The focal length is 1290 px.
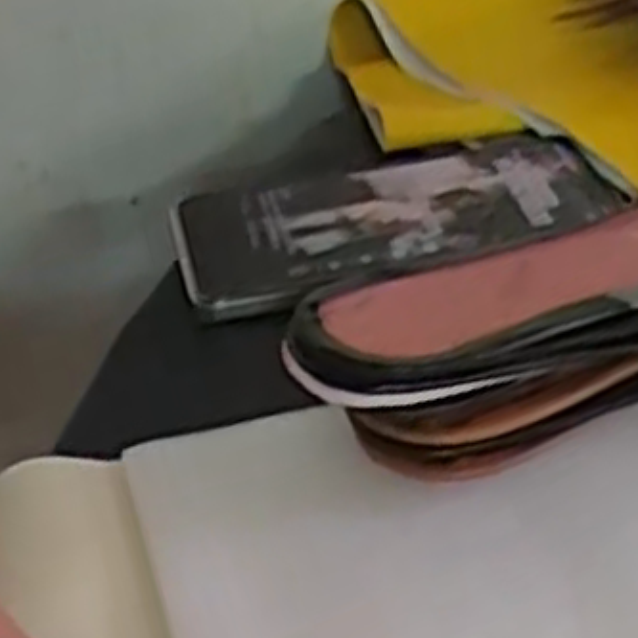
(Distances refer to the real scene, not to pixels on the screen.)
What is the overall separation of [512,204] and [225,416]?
15.6 cm

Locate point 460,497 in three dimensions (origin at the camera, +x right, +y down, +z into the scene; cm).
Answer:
(4.0, 5.1, 36.3)

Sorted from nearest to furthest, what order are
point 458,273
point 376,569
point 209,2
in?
point 376,569, point 458,273, point 209,2

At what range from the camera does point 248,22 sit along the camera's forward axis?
607 mm

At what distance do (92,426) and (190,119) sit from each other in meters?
0.253

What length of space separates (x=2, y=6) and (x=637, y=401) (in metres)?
0.330

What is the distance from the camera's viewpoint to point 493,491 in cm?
36.3

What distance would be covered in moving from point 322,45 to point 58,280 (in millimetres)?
171

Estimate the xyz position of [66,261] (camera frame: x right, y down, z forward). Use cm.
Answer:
(-12.2, -2.7, 62.8)

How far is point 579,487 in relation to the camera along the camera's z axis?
0.360 m

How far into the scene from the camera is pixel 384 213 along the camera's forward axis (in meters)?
0.479

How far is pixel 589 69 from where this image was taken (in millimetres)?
583

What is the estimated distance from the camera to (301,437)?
386 mm

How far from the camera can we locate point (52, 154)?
23.80 inches

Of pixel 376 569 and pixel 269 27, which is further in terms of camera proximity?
pixel 269 27

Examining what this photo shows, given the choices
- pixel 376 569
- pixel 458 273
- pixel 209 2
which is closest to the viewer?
pixel 376 569

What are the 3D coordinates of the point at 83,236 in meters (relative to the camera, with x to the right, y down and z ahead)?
(-0.114, -0.040, 0.630)

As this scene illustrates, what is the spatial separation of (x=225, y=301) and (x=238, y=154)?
0.618 feet

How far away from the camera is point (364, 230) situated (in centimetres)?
47.5

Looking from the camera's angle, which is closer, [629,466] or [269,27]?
[629,466]

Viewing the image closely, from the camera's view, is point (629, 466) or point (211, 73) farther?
point (211, 73)

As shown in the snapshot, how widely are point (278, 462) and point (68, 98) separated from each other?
27.6 cm

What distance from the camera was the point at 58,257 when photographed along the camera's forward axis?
0.626m
